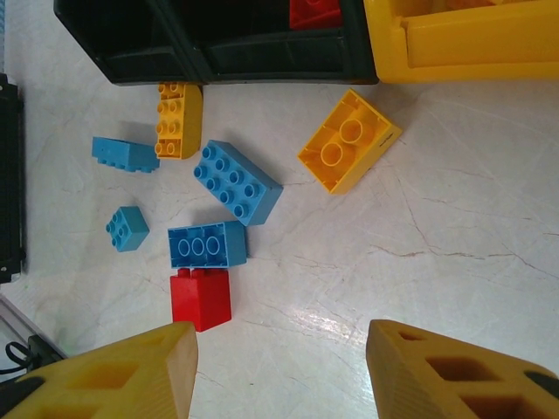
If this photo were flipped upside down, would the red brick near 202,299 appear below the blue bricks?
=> No
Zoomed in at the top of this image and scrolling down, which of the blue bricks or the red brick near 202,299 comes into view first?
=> The blue bricks
